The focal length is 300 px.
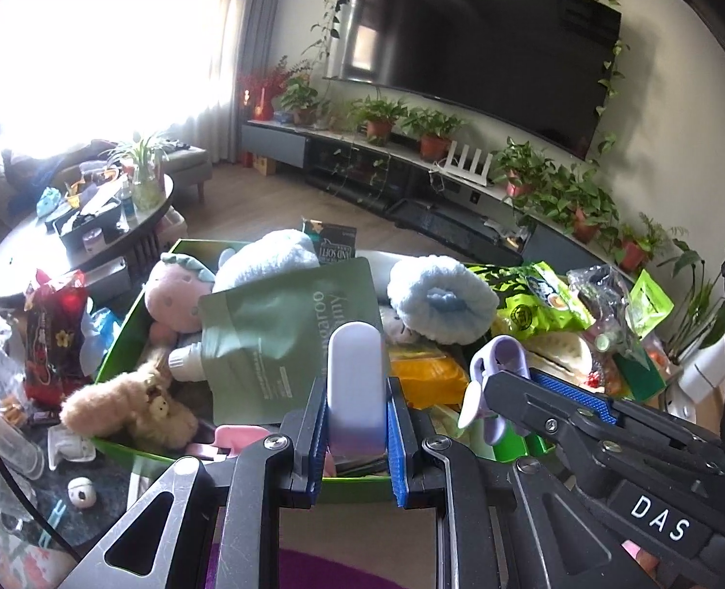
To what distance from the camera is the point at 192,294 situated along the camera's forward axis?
0.608 feet

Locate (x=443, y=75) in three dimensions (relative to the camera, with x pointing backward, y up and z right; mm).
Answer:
(-1222, 1154, 426)

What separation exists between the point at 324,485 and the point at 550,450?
145mm

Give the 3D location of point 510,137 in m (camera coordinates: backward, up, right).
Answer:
(-1.195, 0.778, 0.727)

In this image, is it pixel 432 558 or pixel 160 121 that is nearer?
pixel 432 558

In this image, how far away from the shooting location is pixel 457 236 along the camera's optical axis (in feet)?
4.656

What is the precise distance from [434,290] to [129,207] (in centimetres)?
78.1

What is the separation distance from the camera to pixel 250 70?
1.684 m

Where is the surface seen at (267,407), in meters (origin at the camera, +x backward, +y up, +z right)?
(-0.164, -0.067, -0.057)

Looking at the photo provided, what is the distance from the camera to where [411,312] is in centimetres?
19.6

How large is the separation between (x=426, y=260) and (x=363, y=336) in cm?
10.3

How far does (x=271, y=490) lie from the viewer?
0.058 meters

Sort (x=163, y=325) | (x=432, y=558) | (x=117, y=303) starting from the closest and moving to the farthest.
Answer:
(x=432, y=558) → (x=163, y=325) → (x=117, y=303)

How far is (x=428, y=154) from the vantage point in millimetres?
1392

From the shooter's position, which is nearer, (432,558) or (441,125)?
(432,558)

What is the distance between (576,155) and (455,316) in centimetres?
145.9

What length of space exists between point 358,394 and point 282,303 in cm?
9.6

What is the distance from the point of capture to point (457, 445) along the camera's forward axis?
72 millimetres

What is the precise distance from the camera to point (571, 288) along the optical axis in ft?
0.811

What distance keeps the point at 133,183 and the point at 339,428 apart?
848 millimetres

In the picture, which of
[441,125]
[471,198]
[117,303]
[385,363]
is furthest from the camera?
[471,198]

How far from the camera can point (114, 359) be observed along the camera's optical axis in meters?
0.141
